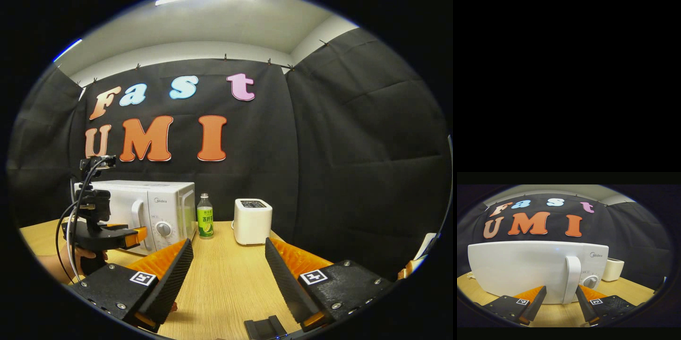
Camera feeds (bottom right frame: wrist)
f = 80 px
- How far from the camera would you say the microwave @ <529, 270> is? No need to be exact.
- 5 inches
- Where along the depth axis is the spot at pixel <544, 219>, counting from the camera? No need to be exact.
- 24 inches
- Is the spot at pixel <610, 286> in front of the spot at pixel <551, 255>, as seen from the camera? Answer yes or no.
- no
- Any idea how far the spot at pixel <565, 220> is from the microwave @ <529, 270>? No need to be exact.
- 28 inches
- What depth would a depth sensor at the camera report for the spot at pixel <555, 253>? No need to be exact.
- 5 inches
